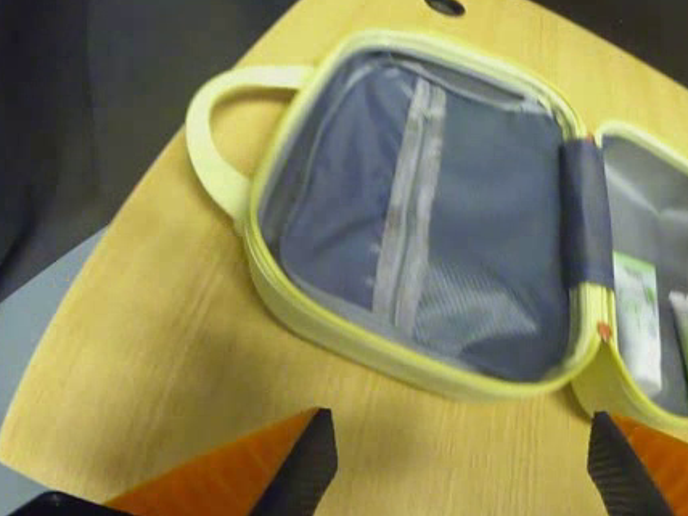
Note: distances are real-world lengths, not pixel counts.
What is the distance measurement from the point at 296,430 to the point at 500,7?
2.233 feet

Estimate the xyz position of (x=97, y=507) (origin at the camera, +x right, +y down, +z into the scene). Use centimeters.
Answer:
(-5.5, 5.9, 8.7)

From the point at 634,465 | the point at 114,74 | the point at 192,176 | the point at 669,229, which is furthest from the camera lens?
the point at 114,74

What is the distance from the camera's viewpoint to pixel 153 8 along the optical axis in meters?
0.651

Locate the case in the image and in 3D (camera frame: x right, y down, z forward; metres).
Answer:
(412,221), at (0.044, -0.027, 0.329)

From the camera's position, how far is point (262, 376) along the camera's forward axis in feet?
0.918

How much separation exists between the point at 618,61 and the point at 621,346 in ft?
1.762

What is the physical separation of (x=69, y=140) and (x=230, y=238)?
676 mm

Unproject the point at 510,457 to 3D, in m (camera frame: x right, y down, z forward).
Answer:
(0.097, 0.146, 0.292)

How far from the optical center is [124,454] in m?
0.235

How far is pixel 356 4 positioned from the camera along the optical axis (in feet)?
1.669

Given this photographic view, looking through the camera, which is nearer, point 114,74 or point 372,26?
point 372,26

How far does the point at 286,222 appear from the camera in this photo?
295 mm

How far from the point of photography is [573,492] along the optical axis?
0.287m

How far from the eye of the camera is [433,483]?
0.897 ft

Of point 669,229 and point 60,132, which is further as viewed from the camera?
point 60,132

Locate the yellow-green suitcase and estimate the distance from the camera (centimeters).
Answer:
[491, 238], 33.5 centimeters

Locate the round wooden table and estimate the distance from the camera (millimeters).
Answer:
(147, 375), 260 millimeters

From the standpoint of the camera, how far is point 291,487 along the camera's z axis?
11.6cm

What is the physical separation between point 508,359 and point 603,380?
63 mm
